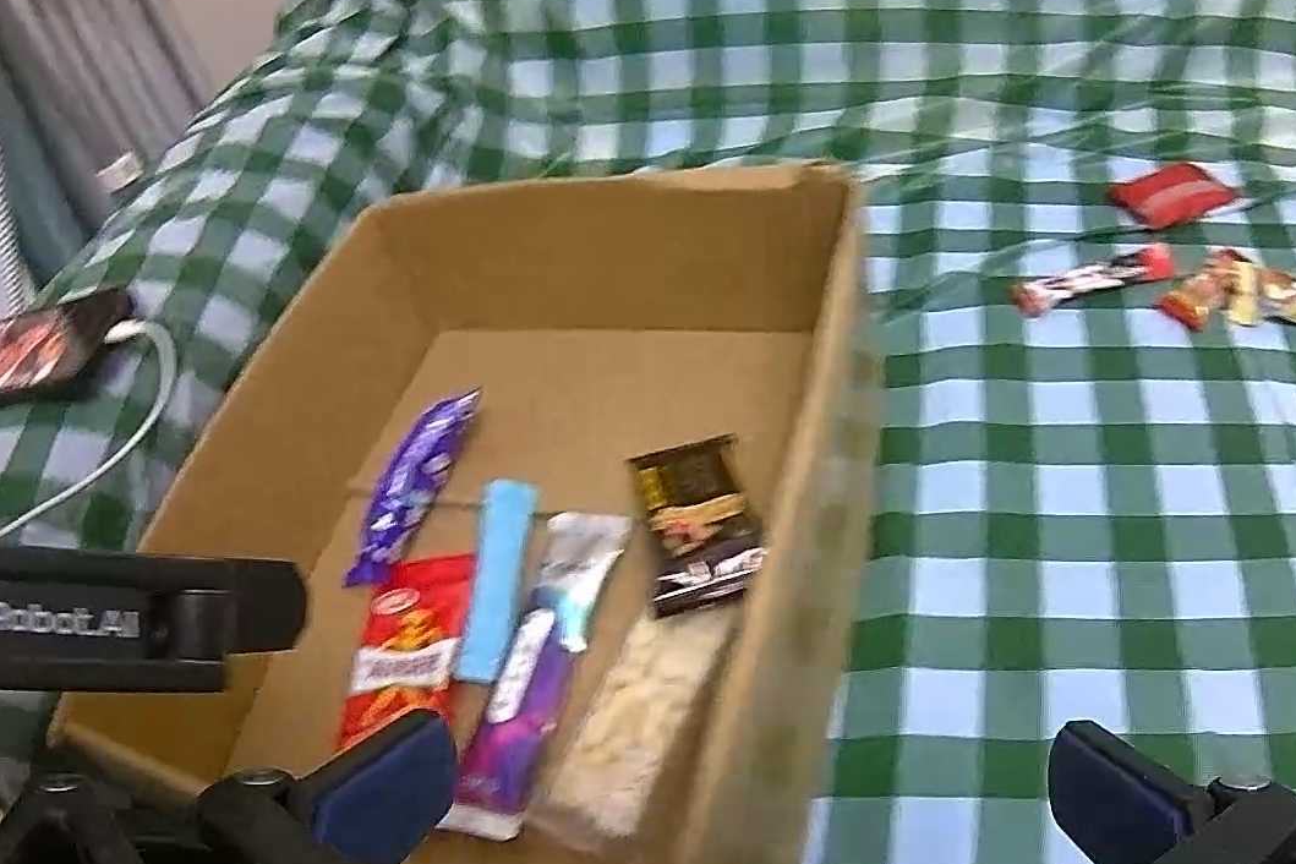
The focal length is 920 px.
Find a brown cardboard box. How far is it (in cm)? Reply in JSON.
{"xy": [629, 315], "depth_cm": 50.6}
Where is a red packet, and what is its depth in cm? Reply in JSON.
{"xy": [411, 635], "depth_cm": 39.5}
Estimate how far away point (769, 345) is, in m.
0.486
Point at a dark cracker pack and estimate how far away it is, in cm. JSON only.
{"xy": [704, 530], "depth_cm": 36.4}
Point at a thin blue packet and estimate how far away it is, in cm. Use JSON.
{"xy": [411, 480], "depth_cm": 43.6}
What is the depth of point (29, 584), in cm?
10.9
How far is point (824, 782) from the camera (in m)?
0.357
